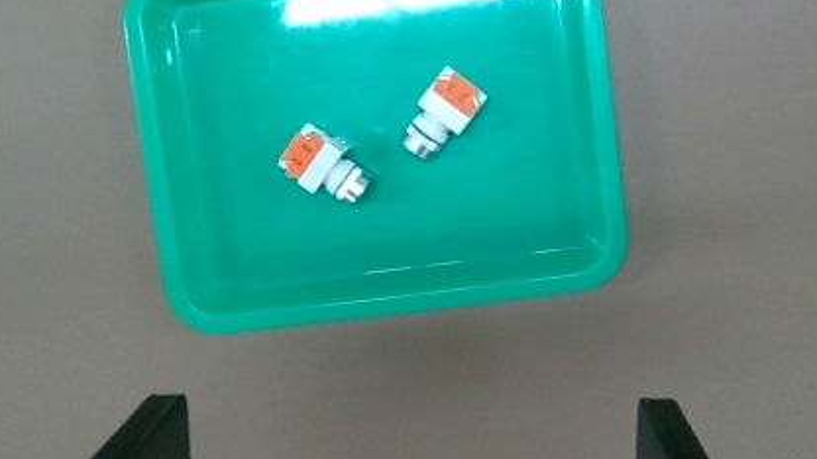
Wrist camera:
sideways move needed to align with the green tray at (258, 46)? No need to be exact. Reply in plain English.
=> The lateral offset of the green tray from the gripper fingertips is 14 cm left.
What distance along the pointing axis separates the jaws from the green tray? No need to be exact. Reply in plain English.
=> The approach-axis offset between the TCP and the green tray is 40 cm.
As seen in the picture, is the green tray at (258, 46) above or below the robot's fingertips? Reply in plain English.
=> In the picture, the green tray at (258, 46) is above the robot's fingertips.
